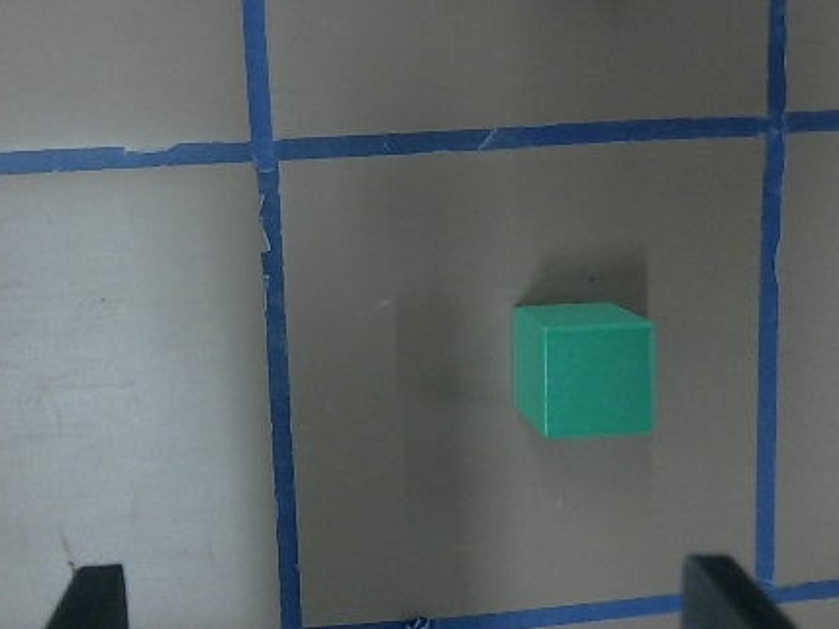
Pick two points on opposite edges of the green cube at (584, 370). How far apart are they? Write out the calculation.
Real size: about 6.4 cm
Opposite edges: (512, 370), (655, 370)
Size in the image = 655 - 512 = 143 px
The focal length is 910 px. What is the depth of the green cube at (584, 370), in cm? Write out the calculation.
Distance = focal length * real size / size in the image = 910 * 6.4 / 143 = 40.7 cm
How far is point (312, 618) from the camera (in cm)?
44.7
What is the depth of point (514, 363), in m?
0.43
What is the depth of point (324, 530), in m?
0.44
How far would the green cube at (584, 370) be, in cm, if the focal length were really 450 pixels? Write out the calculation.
Distance = focal length * real size / size in the image = 450 * 6.4 / 143 = 20.1 cm
